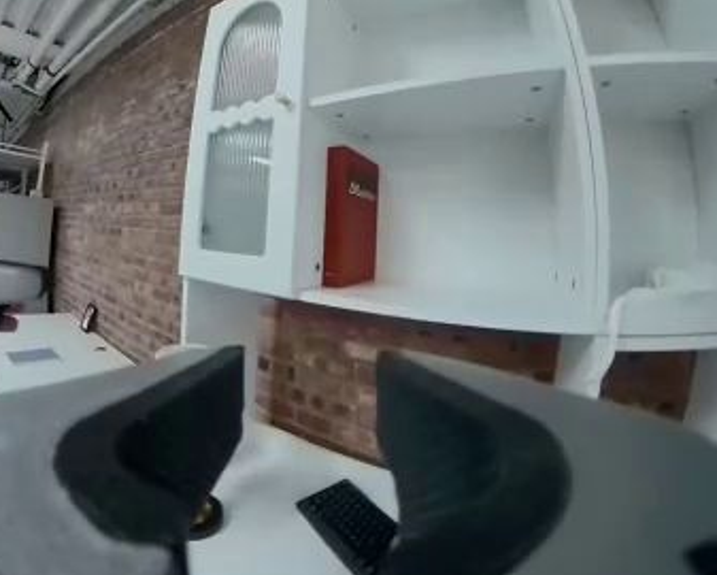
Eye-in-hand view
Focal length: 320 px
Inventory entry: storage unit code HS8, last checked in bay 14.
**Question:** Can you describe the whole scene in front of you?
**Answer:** I'm looking at a white cabinet with open shelves and an open glass-panelled door, mounted against a red brick wall. An upright red object like a book or box stands on one shelf, and white cloth-like material hangs from a shelf on the right. Below is a white desktop with a black keyboard, and my two dark gripper fingers are in the foreground.

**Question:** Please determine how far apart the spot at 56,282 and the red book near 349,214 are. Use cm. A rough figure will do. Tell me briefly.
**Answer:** Around 250 cm, point to point.

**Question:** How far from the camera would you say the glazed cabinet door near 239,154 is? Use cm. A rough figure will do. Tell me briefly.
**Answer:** 53 cm from the camera.

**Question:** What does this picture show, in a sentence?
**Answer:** It shows a gripper in front of a mostly empty white shelving cabinet on a brick wall, above a white desk with a black keyboard.

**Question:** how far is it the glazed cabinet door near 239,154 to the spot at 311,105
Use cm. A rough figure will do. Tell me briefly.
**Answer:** I'd say 17 cm.

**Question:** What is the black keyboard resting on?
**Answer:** The black keyboard is on the white desktop.

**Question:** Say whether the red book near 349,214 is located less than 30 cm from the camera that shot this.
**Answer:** no

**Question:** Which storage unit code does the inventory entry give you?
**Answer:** HS8

